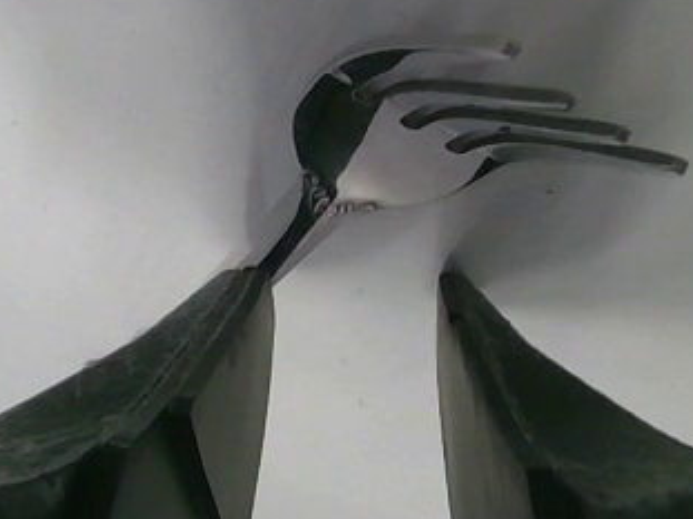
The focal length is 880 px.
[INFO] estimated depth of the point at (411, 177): 12.3 centimetres
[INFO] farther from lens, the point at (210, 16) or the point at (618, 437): the point at (210, 16)
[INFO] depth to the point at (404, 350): 17.5 centimetres
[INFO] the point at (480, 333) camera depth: 11.0 centimetres
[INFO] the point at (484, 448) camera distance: 7.7 centimetres
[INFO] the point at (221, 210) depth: 14.8 centimetres
